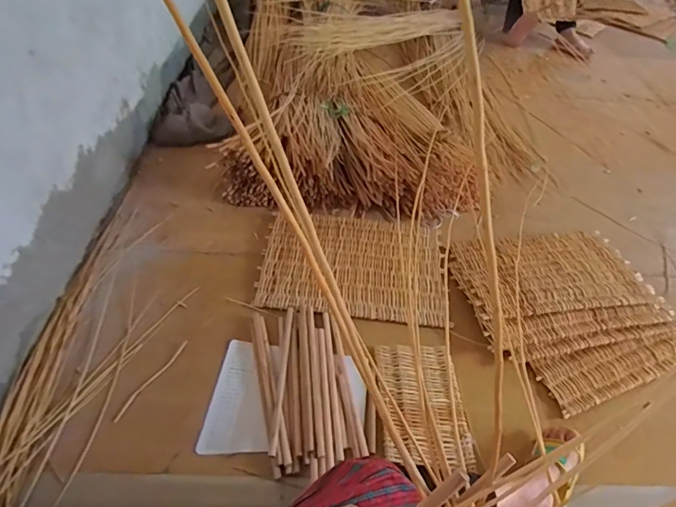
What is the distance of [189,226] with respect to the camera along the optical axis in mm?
1347

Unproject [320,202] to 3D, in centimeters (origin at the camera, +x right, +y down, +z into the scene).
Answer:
(-5.7, -17.0, 144.9)

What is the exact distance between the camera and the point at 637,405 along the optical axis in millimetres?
1085

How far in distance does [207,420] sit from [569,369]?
0.866 meters

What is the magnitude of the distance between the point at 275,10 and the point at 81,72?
1272 millimetres

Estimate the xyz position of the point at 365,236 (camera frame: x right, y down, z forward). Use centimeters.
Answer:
(8.6, -5.1, 135.1)

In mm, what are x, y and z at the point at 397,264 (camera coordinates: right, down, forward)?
(172, 31, 1279)

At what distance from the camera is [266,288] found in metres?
1.198

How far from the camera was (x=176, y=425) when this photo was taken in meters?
0.947

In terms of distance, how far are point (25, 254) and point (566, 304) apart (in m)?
1.290

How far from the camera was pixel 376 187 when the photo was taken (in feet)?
4.472

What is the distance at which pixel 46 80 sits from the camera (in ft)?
3.193

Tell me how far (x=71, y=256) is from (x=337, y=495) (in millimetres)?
892

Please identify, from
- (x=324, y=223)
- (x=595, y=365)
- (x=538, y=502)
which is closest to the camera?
(x=538, y=502)

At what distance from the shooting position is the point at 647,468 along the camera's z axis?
1.056 m

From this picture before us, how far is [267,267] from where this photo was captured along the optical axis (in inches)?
48.80

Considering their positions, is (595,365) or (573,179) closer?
(595,365)

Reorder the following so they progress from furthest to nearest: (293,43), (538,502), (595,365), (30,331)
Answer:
(293,43)
(595,365)
(30,331)
(538,502)

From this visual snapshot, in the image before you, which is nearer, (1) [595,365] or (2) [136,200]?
(1) [595,365]

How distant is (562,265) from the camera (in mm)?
1267

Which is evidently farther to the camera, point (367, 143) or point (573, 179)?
point (573, 179)

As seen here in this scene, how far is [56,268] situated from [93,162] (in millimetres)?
317

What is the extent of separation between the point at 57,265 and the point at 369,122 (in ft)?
3.404
